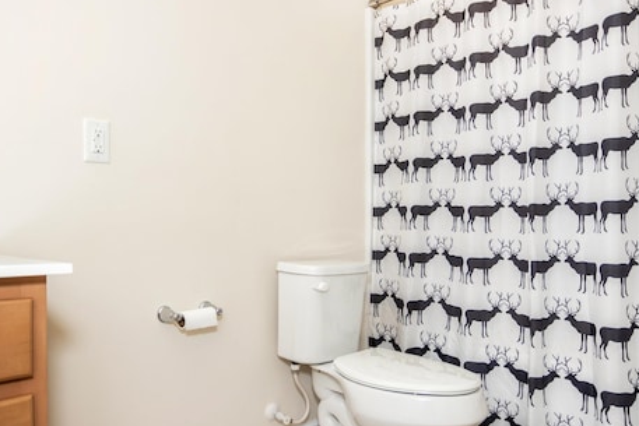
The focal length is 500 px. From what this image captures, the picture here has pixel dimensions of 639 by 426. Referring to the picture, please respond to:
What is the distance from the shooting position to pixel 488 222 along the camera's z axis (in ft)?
6.46

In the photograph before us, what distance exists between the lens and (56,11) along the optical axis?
4.51 feet

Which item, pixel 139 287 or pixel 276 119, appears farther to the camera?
pixel 276 119

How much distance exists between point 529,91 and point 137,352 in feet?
5.36

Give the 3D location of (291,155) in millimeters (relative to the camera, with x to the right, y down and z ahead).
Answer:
(-118, -231, 2038)

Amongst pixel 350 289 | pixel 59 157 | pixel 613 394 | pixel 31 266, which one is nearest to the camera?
pixel 31 266

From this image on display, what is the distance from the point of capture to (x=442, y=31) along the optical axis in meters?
2.13

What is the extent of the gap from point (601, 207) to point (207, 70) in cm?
139

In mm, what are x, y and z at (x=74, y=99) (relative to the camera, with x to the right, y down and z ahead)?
(-711, -329, 1408)

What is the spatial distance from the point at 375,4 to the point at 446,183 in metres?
0.90

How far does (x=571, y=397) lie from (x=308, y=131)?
4.49 ft

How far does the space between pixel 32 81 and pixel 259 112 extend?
0.81 meters

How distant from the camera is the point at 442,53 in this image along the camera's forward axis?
2.13 meters

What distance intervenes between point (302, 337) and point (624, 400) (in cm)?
106

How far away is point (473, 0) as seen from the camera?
2.05m

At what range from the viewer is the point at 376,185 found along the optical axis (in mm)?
2336

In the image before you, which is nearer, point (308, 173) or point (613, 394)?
point (613, 394)

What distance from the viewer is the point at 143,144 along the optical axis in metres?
1.56

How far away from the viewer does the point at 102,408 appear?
1440mm

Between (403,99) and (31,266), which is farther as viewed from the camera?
(403,99)

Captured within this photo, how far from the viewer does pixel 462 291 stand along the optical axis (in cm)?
202

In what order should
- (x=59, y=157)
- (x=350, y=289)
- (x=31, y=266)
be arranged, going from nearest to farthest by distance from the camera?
(x=31, y=266) → (x=59, y=157) → (x=350, y=289)

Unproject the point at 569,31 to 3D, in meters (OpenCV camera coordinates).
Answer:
(0.84, -0.61, 1.81)
